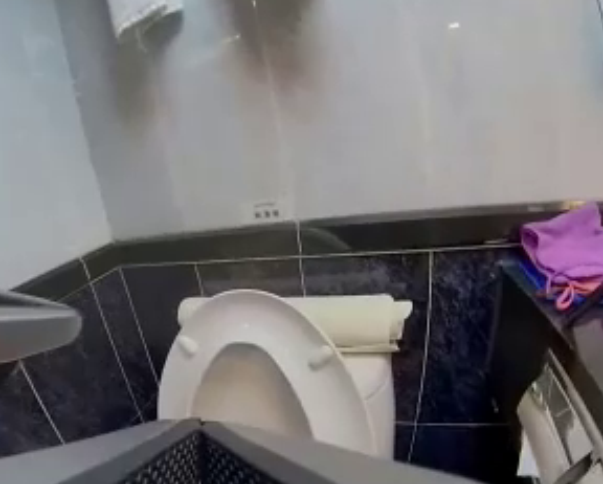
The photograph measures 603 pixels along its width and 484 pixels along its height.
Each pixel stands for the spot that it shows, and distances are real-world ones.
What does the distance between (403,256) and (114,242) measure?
2.087 ft

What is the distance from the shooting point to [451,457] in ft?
2.221

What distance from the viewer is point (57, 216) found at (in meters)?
0.520

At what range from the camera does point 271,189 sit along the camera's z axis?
0.573 metres

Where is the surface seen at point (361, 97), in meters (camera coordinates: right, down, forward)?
(0.102, -0.228, 0.502)

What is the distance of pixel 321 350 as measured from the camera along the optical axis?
416 mm

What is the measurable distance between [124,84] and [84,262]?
0.400m

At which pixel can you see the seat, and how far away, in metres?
[273,309], 0.429 metres

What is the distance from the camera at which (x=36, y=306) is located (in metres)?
0.167

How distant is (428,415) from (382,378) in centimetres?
26.4

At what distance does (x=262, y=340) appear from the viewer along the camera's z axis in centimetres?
42.9

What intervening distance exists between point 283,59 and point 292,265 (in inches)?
14.31

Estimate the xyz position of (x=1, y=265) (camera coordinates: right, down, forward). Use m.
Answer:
(-0.514, 0.034, 0.388)

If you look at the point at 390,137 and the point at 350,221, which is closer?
the point at 390,137

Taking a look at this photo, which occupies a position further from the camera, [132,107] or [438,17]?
[132,107]

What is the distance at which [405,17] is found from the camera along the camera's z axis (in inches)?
17.79

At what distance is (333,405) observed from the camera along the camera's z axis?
0.423 m

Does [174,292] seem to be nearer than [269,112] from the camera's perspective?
No
